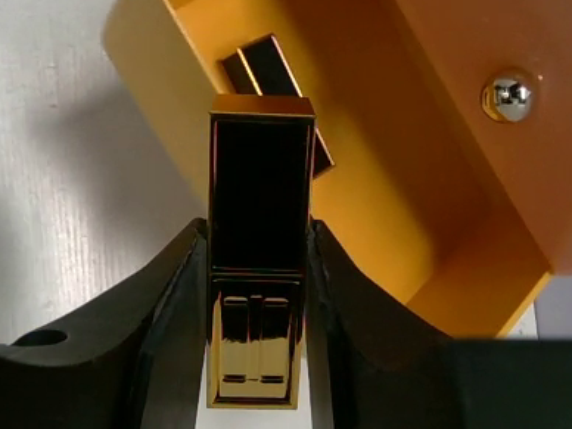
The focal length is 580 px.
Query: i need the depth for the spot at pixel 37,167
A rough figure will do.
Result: about 13 inches
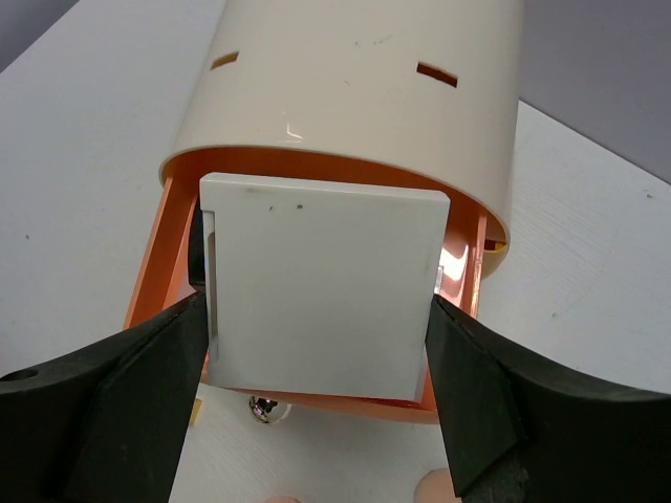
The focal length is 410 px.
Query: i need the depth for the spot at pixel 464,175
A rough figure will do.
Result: about 8 inches
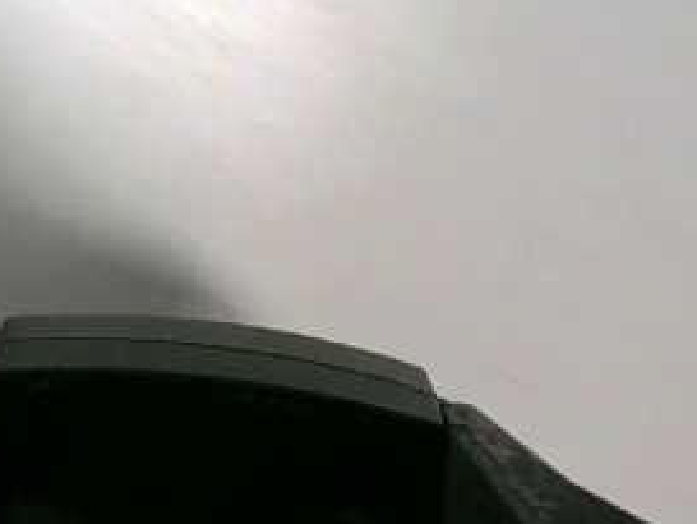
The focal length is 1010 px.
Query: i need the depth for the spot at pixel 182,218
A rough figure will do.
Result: about 8 inches
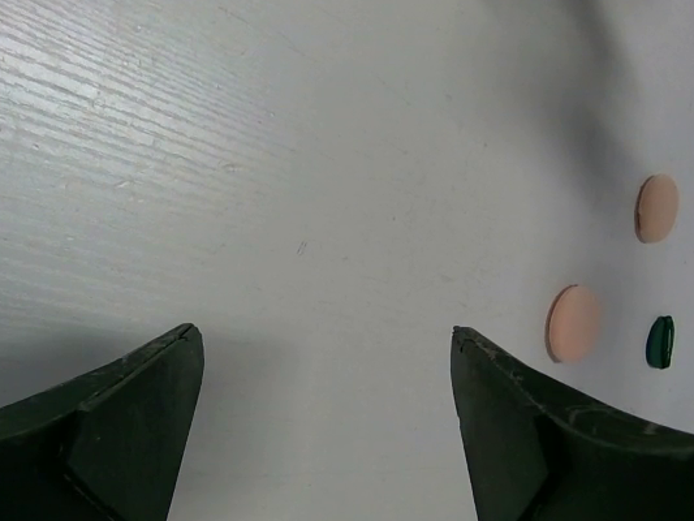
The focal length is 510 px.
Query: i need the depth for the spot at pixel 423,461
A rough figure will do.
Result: about 12 inches
